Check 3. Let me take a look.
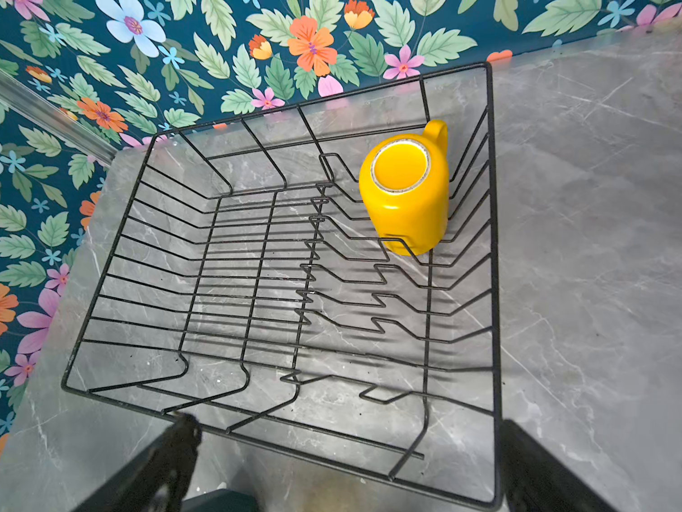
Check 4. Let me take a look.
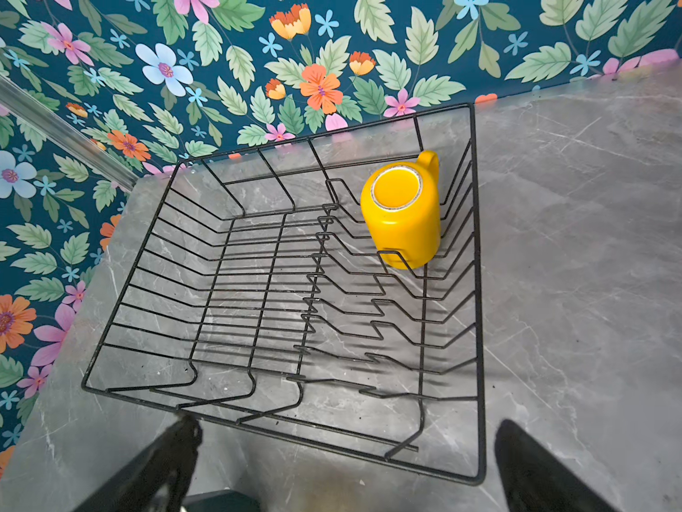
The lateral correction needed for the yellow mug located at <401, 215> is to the right.
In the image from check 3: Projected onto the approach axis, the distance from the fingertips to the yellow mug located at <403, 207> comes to 18.5 cm.
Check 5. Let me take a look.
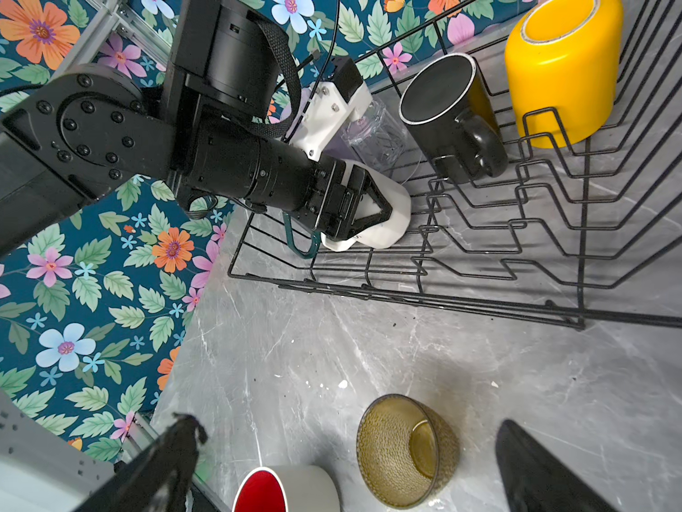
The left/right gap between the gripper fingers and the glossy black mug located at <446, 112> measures 9.9 cm right.
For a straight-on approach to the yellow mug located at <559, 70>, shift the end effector 17.4 cm right and 10.6 cm up.
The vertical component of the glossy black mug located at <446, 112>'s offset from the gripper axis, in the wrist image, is 7.6 cm up.
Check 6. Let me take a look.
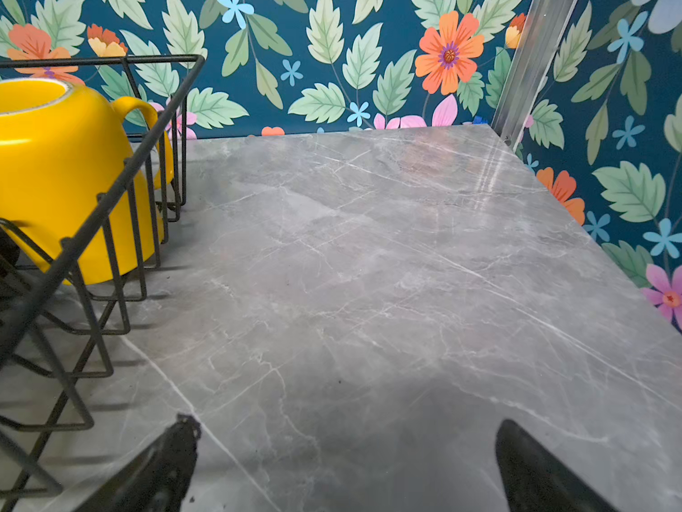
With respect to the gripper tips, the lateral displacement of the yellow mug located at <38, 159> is 14.7 cm left.
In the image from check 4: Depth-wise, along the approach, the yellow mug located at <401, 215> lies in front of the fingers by 21.6 cm.
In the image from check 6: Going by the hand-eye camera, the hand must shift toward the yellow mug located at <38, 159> up.
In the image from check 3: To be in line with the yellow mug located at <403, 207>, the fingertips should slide 5.5 cm right.
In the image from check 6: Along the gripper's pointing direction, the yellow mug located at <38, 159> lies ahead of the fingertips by 9.4 cm.
